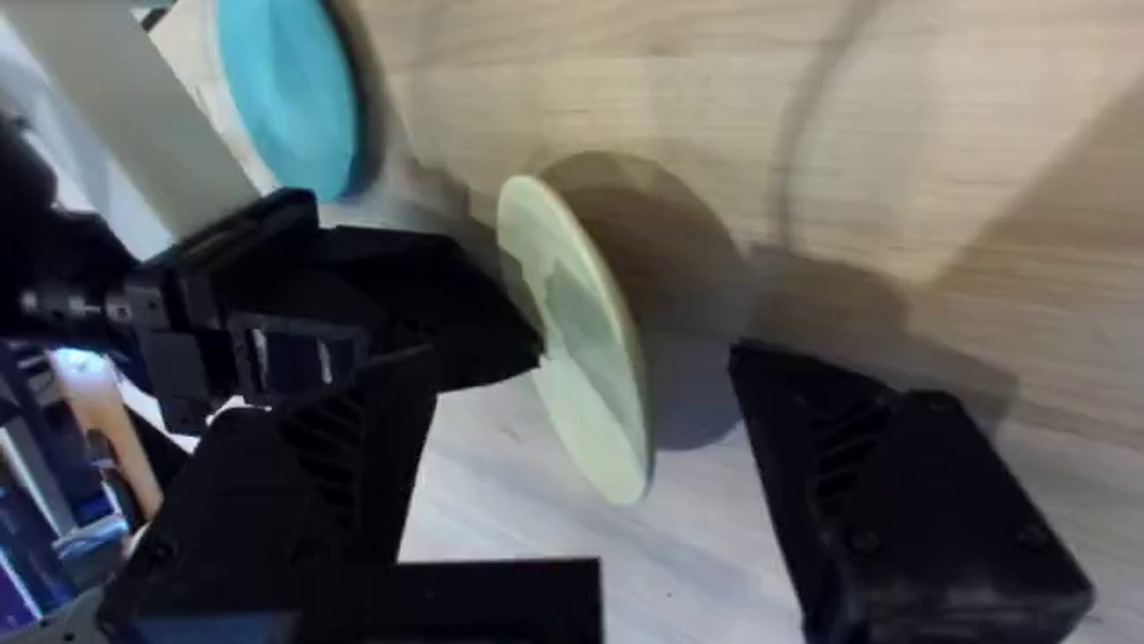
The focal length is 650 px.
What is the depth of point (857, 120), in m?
0.162
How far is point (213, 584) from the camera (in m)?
0.101
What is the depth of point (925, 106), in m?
0.151
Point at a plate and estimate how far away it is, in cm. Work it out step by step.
Position in the image: (581, 349)
Endpoints: (536, 178), (625, 504)
Apparent size = √((625 - 536)² + (504 - 178)²) = 338 px
True size ≈ 10.7 cm
Depth = focal length · true size / apparent size = 650 · 10.7 / 338 = 20.6 cm
